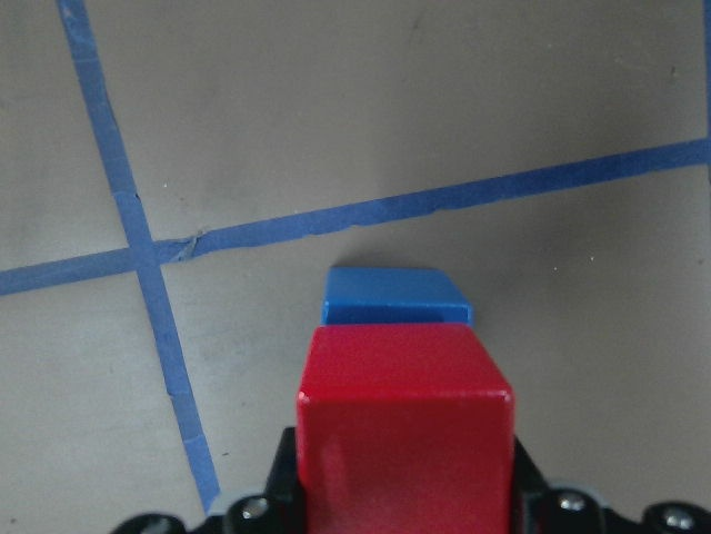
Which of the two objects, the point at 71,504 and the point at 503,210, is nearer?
the point at 503,210

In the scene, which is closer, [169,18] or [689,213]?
[169,18]

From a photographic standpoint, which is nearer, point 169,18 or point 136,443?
point 169,18

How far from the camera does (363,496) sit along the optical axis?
4.87 inches

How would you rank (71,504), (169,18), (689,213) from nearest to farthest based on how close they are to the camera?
(169,18)
(689,213)
(71,504)

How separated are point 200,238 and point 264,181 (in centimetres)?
3.5

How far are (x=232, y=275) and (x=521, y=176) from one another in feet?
0.408

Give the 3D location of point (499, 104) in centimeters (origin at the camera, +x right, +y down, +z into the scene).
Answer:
(5.5, -6.3, 20.1)

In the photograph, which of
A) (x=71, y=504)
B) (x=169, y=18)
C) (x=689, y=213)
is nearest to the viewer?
(x=169, y=18)

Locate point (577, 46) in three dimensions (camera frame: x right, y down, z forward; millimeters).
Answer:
(84, -84, 197)

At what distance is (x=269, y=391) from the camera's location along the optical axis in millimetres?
226

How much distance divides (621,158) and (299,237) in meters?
0.133

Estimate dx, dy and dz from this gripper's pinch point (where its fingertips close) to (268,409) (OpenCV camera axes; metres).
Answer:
(-0.051, 0.005, 0.068)

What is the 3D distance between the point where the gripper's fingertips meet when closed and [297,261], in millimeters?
88

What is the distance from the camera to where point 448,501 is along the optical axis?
124 mm

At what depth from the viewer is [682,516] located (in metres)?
0.100

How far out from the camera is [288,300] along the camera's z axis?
0.217 metres

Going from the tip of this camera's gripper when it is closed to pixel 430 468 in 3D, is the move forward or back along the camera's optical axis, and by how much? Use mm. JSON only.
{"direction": "back", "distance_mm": 37}

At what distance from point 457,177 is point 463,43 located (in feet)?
0.164

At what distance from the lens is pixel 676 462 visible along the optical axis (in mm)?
239

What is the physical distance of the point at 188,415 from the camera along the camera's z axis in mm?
228

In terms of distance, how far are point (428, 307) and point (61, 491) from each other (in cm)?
19.4

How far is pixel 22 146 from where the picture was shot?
0.660 feet

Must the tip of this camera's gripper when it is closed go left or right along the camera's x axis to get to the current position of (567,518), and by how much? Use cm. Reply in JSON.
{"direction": "right", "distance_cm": 3.1}

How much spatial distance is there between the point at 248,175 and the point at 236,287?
4.7 cm

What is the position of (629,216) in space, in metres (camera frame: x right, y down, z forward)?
(0.112, -0.021, 0.212)

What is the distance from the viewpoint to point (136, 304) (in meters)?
0.216
